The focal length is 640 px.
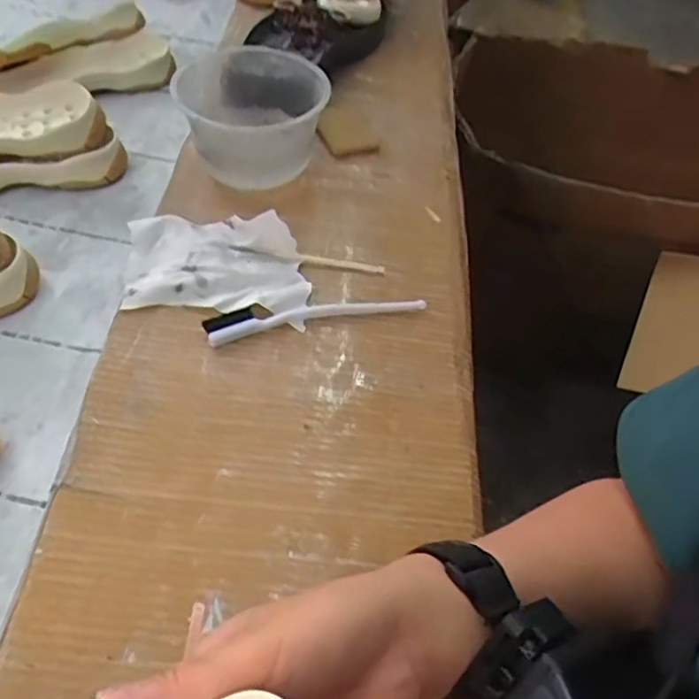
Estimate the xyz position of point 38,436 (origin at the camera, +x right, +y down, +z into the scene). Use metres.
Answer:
(-0.215, 0.060, 0.445)

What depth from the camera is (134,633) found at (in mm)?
344

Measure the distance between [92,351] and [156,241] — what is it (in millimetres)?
105

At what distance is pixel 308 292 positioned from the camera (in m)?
0.507

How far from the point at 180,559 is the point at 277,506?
64 mm

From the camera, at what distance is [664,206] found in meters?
0.982

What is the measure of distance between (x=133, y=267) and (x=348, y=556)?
28.6 centimetres

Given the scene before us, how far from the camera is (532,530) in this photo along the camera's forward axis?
0.315 m

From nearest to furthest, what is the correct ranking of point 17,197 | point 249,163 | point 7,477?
point 7,477 → point 249,163 → point 17,197

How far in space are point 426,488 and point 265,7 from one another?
644 mm

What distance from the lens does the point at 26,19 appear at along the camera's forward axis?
839 millimetres

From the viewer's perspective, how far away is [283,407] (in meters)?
0.445

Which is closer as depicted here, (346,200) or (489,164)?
(346,200)

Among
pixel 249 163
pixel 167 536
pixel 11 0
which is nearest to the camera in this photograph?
pixel 167 536

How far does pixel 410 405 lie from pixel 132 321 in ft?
0.696

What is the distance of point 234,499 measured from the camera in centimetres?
39.8

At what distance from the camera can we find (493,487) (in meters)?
1.197

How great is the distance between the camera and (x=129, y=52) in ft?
2.514

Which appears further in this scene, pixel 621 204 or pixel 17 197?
pixel 621 204

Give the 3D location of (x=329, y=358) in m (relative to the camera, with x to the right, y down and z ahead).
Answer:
(-0.015, 0.007, 0.473)

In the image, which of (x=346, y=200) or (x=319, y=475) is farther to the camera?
(x=346, y=200)

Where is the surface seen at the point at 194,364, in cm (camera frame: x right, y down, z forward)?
(-11.0, 1.1, 45.8)

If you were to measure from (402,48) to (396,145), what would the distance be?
0.662 feet
